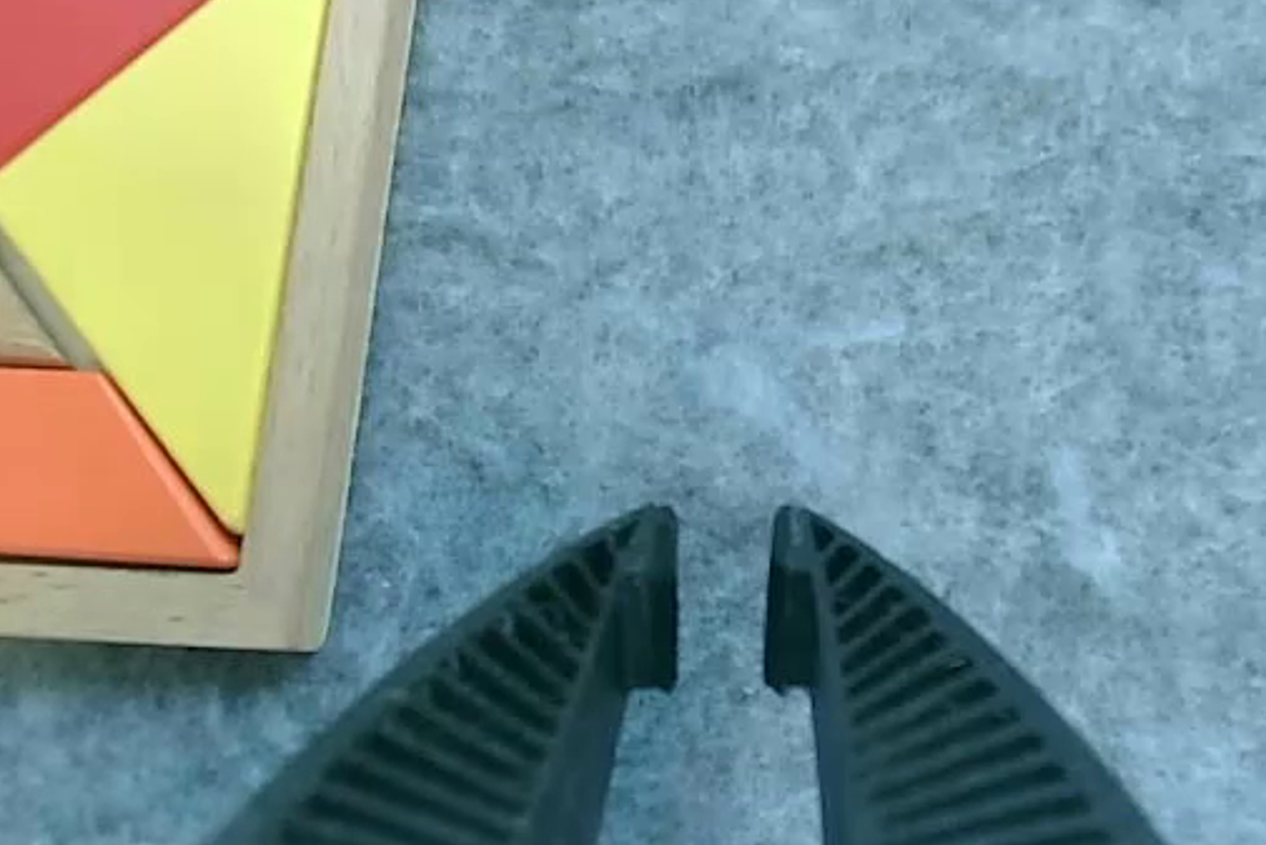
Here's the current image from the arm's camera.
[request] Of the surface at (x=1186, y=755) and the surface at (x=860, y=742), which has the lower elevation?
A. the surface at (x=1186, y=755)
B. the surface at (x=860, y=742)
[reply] A
